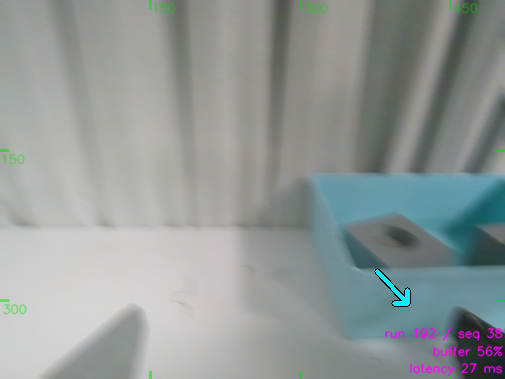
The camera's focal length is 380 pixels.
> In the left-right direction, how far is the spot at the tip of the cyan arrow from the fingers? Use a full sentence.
I need to move sideways to line up with the spot at the tip of the cyan arrow, and the move is 14.7 cm right.
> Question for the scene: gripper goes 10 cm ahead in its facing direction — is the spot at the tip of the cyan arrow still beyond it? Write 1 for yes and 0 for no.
1
